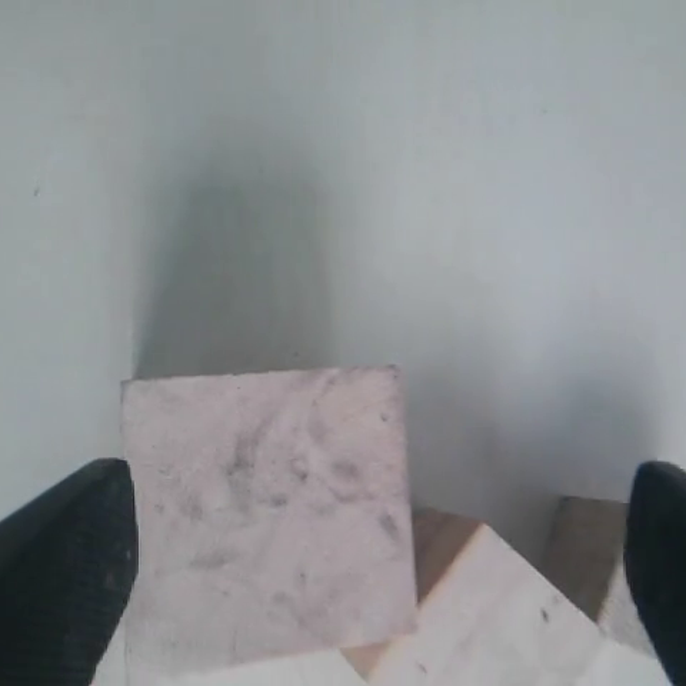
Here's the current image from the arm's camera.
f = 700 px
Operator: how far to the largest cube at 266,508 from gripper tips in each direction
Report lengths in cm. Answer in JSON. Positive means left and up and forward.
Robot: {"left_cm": 2.9, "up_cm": -4.2, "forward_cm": 5.8}
